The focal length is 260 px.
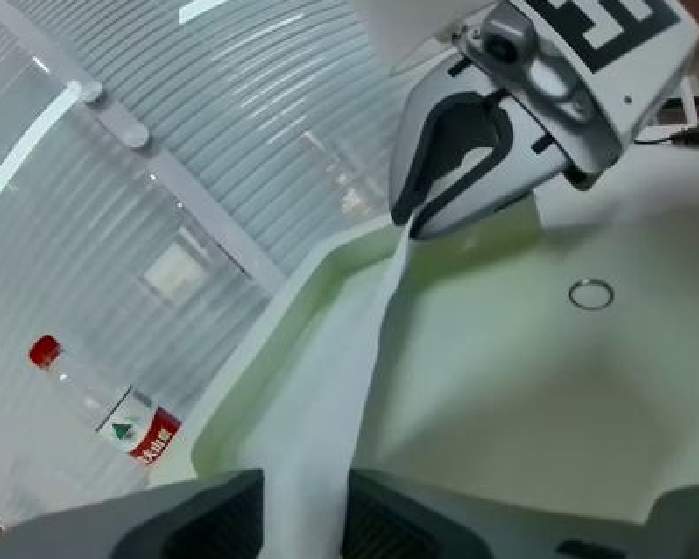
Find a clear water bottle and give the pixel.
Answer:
[105, 405]

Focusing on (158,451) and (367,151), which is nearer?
(158,451)

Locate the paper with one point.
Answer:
[349, 386]

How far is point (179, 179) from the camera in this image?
26.7 cm

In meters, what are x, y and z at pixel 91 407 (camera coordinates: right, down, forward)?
(-0.229, 0.103, 0.149)

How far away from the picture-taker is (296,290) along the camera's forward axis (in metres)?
0.257

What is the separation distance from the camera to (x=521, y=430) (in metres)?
0.101

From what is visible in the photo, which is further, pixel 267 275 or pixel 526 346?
pixel 267 275

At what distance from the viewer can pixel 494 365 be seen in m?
0.138

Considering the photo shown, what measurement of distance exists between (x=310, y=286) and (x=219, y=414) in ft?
0.491

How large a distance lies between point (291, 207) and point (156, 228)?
17.7 cm

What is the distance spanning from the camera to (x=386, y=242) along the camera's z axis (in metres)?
0.270

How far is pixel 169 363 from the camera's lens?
0.293 metres

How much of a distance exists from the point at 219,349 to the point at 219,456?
7.37 inches

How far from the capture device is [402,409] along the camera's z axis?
144 mm

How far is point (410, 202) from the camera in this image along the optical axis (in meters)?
0.171

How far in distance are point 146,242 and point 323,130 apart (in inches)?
11.11

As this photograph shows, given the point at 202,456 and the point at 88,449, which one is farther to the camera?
the point at 88,449

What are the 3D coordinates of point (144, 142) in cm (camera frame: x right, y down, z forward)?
(-21.5, -16.5, 23.7)
